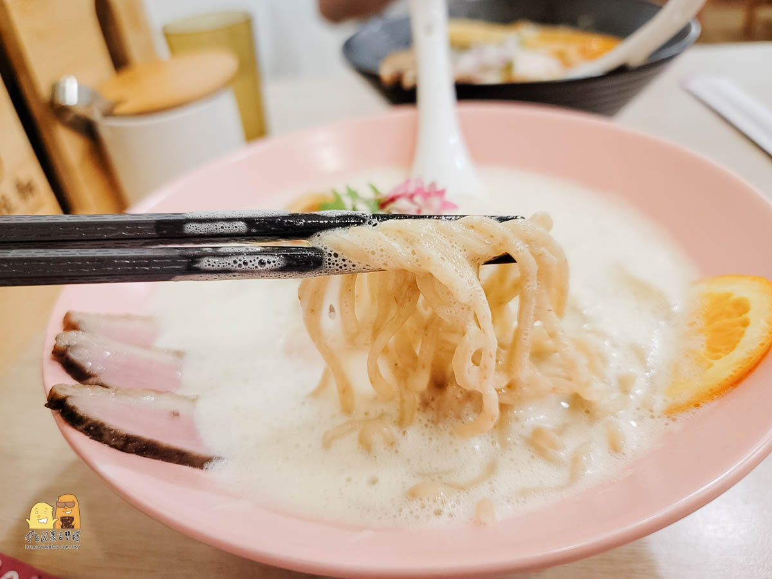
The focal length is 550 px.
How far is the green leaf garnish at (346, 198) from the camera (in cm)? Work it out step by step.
Edges: (319, 204), (380, 207)
Actual size ≈ 3.0 cm
Apparent size = √((380 − 319)² + (207 − 204)²) = 61 px
Distance from the camera = focal length × actual size / apparent size = 550 × 3.0 / 61 = 27.0 cm
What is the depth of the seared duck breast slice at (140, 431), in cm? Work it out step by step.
Edges: (45, 404), (202, 439)
Actual size ≈ 5.2 cm
Apparent size = √((202 − 45)² + (439 − 404)²) = 161 px
Distance from the camera = focal length × actual size / apparent size = 550 × 5.2 / 161 = 17.8 cm
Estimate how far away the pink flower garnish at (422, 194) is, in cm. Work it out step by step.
Edges: (376, 201), (457, 204)
Actual size ≈ 4.0 cm
Apparent size = √((457 − 376)² + (204 − 201)²) = 81 px
Distance from the camera = focal length × actual size / apparent size = 550 × 4.0 / 81 = 27.2 cm
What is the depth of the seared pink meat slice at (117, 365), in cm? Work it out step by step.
Edges: (52, 350), (181, 379)
Actual size ≈ 4.7 cm
Apparent size = √((181 − 52)² + (379 − 350)²) = 132 px
Distance from the camera = focal length × actual size / apparent size = 550 × 4.7 / 132 = 19.6 cm
